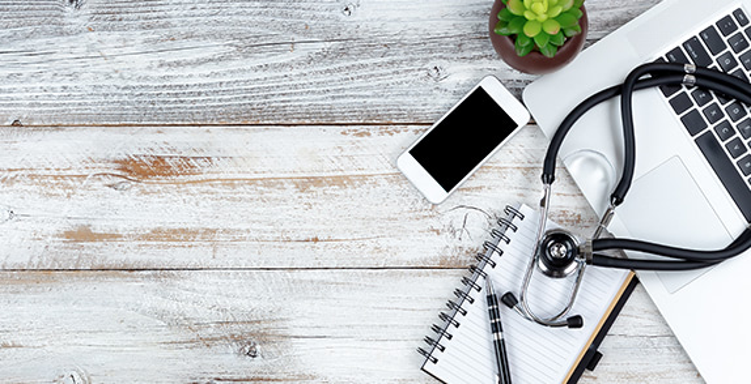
the white smartphone @ (462, 140), width
I need it in millimetres. No need to be exact.
Something like 59 mm.
the notebook spiral binding @ (470, 285), width
I need it in millimetres. No need to be exact.
Something like 19 mm.
the stethoscope chest piece @ (558, 254), width
I need it in millimetres. No need to be exact.
Something like 43 mm.
How far does the notebook spiral binding @ (470, 285) lie from the point of view of this shot? I need it in millimetres. No need to be exact.
Depth: 1015 mm.
What's the overall length of the white smartphone @ (462, 140)? I need it in millimetres. No need to be exact.
Maybe 128 mm.
